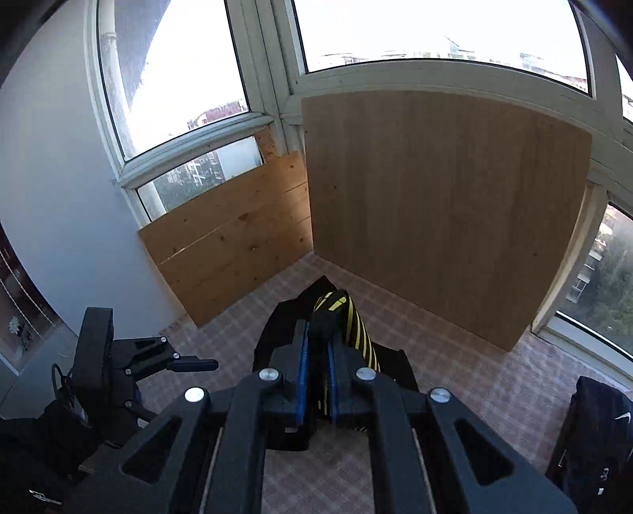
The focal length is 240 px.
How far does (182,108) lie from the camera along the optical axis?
1.387 ft

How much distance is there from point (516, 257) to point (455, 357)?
0.205 meters

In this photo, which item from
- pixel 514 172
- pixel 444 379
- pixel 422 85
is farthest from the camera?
pixel 444 379

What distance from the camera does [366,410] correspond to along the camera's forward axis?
65 mm

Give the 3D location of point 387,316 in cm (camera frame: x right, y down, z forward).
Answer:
(14.1, 10.3, 47.0)

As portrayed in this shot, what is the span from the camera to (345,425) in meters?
0.065

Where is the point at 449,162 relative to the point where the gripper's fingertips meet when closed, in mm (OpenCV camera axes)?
(196, -189, 174)

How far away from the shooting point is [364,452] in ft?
0.927

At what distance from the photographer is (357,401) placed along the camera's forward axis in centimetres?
6.9

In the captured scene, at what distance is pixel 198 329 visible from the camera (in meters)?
0.517

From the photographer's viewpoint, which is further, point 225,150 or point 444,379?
point 225,150

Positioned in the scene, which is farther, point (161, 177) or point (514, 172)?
point (161, 177)

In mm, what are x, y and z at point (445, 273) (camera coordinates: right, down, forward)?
(230, 14, 395)

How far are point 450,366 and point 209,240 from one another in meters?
0.549

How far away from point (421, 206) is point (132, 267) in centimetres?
60.2

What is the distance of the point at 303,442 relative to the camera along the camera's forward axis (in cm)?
30.5

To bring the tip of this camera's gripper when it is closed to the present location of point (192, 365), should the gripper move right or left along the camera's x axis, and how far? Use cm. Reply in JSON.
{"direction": "left", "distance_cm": 14.0}

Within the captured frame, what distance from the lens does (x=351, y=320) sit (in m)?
0.126

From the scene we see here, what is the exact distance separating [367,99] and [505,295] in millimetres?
403

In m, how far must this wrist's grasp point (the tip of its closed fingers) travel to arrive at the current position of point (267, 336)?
0.345

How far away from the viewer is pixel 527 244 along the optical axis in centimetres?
25.9

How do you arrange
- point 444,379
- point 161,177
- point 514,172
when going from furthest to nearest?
point 161,177 > point 444,379 > point 514,172

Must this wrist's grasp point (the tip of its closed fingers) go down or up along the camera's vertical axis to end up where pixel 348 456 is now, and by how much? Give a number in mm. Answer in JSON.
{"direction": "down", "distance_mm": 250}

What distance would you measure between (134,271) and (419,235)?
59.8cm

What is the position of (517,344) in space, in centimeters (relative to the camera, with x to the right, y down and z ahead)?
(39.7, 15.6, 34.4)

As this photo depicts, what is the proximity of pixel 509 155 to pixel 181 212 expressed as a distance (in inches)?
23.49

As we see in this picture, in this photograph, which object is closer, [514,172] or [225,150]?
[514,172]
